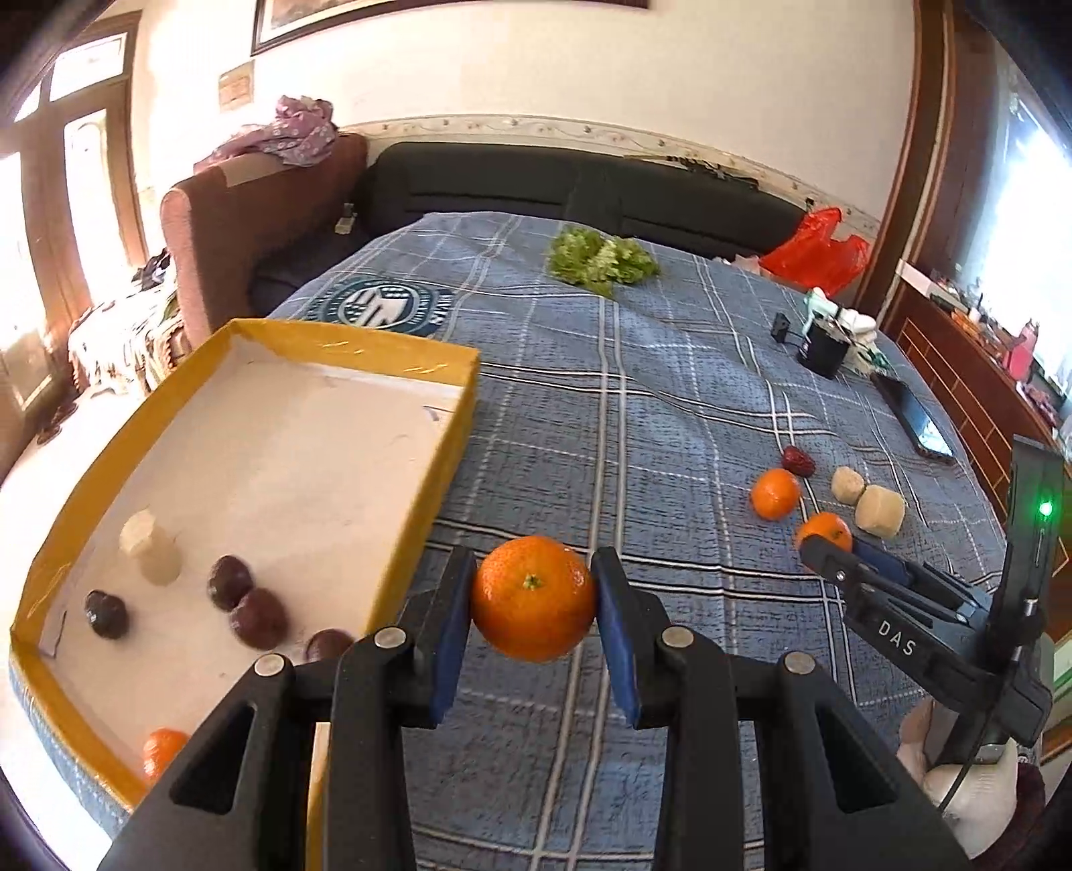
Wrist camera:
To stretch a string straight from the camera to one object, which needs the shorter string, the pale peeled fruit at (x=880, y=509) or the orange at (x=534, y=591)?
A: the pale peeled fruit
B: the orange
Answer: B: the orange
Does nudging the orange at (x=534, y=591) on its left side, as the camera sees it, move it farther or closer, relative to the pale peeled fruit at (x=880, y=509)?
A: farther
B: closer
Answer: B: closer
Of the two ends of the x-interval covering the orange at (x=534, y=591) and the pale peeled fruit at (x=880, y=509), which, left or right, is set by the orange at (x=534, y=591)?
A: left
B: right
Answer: A: left
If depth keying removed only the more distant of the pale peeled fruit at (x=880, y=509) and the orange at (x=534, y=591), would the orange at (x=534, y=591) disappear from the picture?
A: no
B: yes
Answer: A: no
